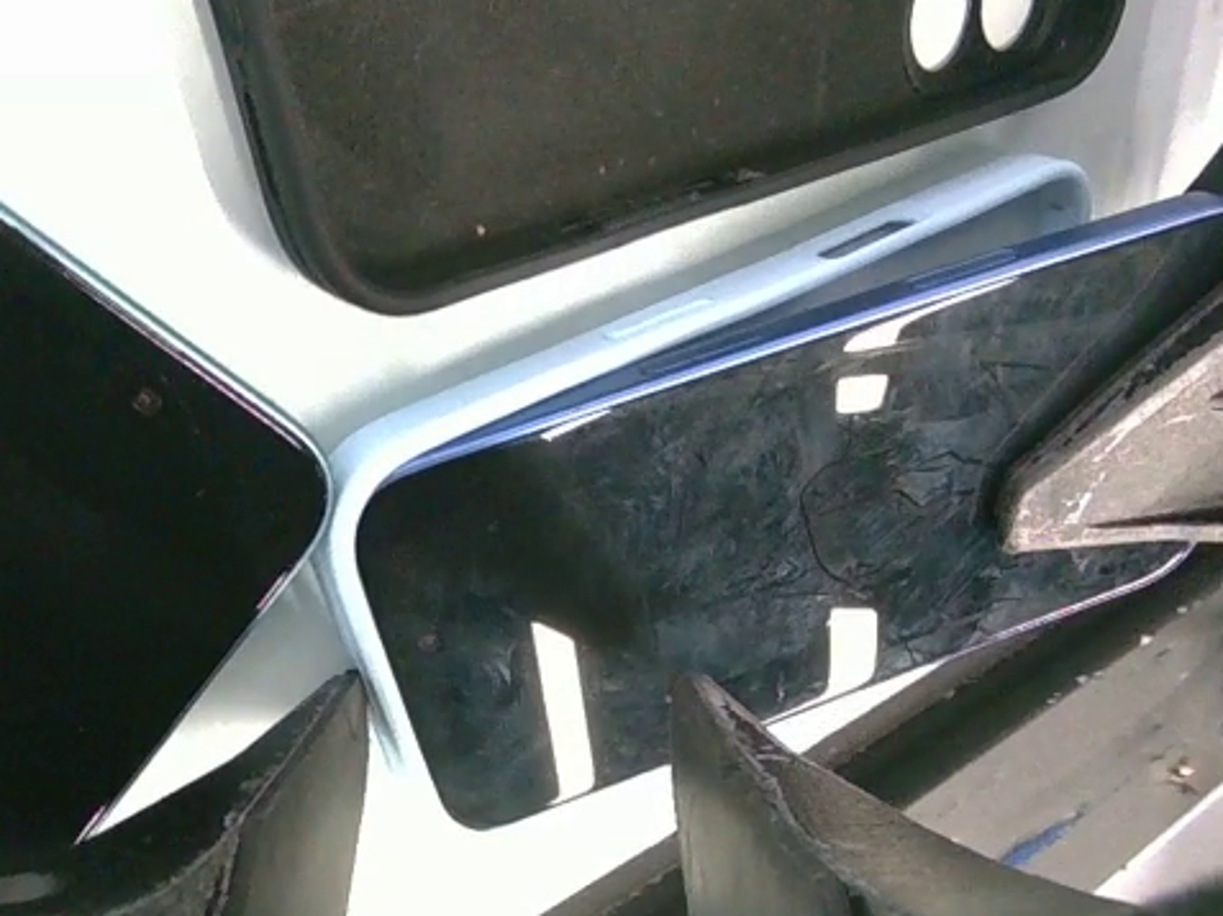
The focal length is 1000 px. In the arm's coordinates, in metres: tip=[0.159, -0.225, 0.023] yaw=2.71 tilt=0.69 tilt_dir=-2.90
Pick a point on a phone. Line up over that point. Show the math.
Phone: pixel (752, 506)
Spot straight below the gripper: (508, 676)
Offset right in the picture ≈ 0.039 m
Offset up in the picture ≈ 0.021 m
Picture right, in the arm's axes = (cos(yaw), sin(yaw)) = (cos(2.71), sin(2.71)) = (-0.908, 0.418)
Picture up, in the arm's axes = (-sin(yaw), cos(yaw)) = (-0.418, -0.908)
Move = offset right × picture right + offset up × picture up = 0.039 × (-0.908, 0.418) + 0.021 × (-0.418, -0.908) = (-0.044, -0.003) m
Goal = tip + move = (0.159, -0.225) + (-0.044, -0.003) = (0.115, -0.228) m
Length of the move = √((-0.044)² + (-0.003)²) = 0.044 m
Already lined up (within 0.02 m)? 0.044 ≥ 0.02, so no
